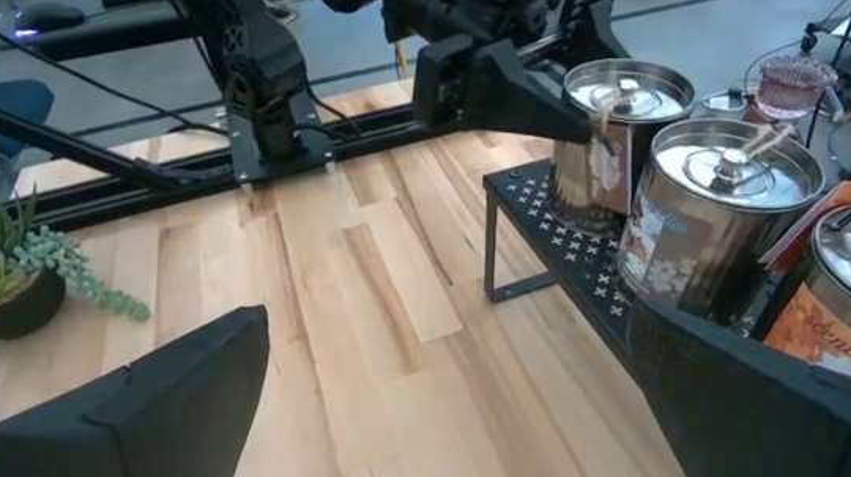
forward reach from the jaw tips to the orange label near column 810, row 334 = 8.0 centimetres
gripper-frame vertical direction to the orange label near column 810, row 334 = down
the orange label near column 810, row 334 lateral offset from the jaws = 15.2 centimetres to the right
